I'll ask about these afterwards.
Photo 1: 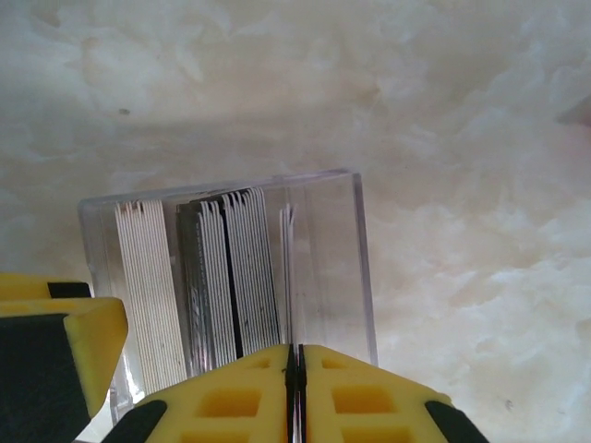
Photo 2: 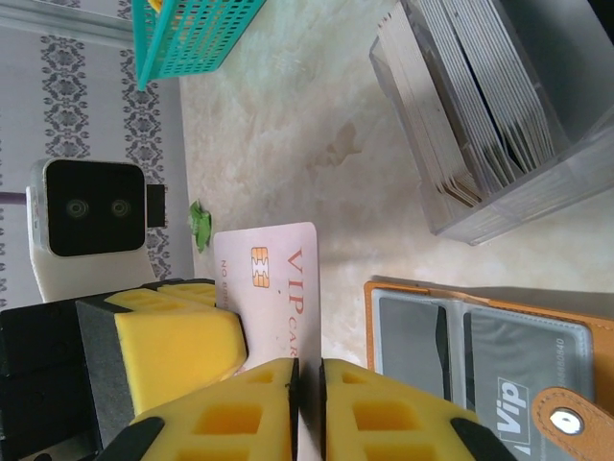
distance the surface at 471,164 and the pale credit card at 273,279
87 mm

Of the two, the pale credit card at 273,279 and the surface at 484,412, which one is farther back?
The surface at 484,412

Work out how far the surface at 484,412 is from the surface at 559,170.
127 mm

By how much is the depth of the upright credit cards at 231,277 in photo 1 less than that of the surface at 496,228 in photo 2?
66 mm

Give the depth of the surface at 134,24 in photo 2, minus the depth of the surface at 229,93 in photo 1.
354 mm

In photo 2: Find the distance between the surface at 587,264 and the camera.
153 mm

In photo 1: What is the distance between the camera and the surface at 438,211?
183 mm

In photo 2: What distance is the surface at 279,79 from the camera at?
380 mm

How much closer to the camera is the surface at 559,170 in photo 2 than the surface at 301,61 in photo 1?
59 mm

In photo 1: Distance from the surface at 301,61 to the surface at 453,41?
76 mm

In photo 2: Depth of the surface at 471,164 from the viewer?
138 mm

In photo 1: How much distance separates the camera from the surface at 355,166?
180 mm

